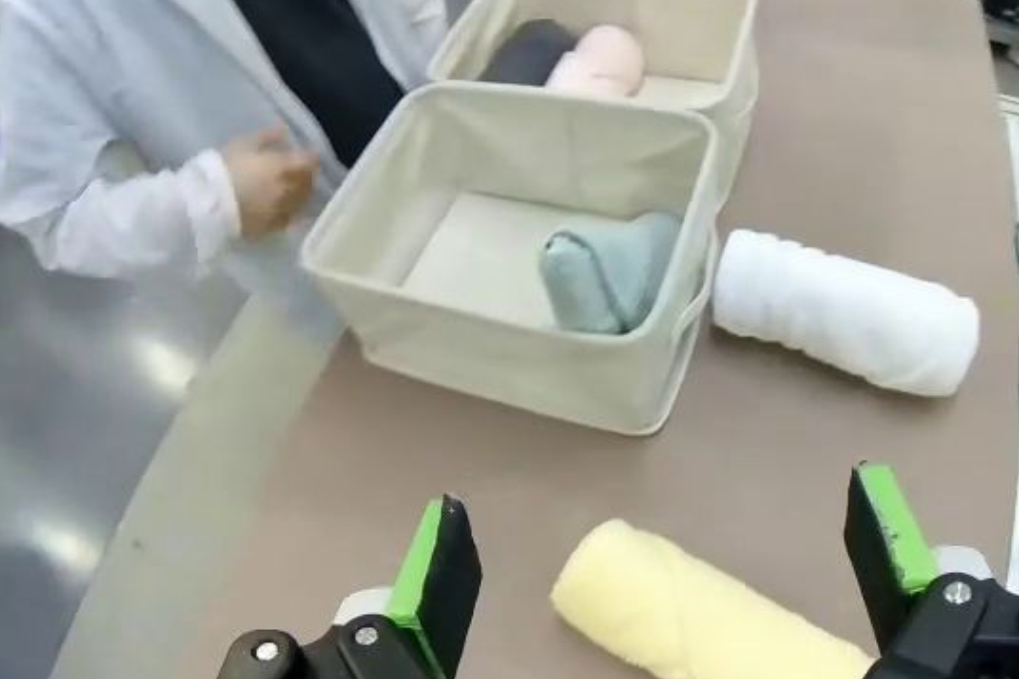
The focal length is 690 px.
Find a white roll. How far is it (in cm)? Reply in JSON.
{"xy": [894, 329], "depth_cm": 47.3}
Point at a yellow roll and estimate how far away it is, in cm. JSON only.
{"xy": [637, 596], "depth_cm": 38.9}
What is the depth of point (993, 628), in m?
0.08
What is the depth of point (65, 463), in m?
1.56
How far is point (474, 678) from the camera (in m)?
0.43
